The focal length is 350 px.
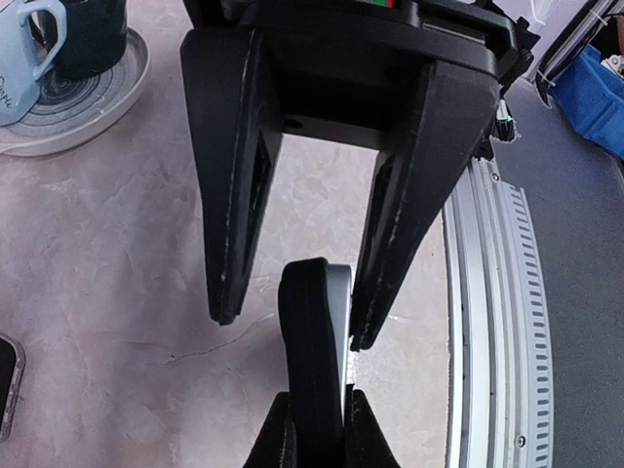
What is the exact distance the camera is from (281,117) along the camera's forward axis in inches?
4.49

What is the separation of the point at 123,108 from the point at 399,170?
0.26 metres

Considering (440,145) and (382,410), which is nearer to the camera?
(440,145)

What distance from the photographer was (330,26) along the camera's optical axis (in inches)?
2.98

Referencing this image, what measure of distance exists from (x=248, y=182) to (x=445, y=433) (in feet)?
0.77

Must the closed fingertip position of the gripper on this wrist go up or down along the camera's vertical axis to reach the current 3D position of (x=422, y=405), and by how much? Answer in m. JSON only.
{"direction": "down", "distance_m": 0.072}

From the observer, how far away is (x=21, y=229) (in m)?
0.19

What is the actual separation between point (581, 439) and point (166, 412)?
0.38 meters

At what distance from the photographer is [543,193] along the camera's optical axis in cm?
37.3

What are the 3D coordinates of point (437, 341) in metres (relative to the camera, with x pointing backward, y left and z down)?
(-0.246, -0.096, 0.083)

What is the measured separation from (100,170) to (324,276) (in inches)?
9.50

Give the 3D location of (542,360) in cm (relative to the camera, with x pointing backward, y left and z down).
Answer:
(-26.1, -21.8, 11.9)

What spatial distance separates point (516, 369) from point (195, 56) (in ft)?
1.04

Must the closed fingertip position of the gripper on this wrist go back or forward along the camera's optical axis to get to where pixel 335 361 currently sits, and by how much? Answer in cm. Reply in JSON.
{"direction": "back", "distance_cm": 2.5}

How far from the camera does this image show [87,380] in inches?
6.66

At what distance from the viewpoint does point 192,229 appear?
23.5 centimetres

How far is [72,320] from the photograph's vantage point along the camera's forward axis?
18.2 cm

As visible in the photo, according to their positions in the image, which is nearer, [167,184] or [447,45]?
[447,45]

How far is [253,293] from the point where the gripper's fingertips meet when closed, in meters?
0.14

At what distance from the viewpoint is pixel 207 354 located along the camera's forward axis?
20.0 cm

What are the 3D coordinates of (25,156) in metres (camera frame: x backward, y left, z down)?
(-0.217, 0.245, -0.067)

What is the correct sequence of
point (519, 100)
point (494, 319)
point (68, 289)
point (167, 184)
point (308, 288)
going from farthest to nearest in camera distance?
point (519, 100) > point (494, 319) > point (167, 184) > point (68, 289) > point (308, 288)

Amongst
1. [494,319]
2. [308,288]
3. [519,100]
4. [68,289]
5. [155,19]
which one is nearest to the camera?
[308,288]

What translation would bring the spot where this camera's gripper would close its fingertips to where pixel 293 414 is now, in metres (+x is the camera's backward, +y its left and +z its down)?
(0.026, 0.005, -0.011)

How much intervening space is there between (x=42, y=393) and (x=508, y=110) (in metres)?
0.61

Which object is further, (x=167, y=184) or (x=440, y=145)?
(x=167, y=184)

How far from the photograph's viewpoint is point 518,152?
0.40 meters
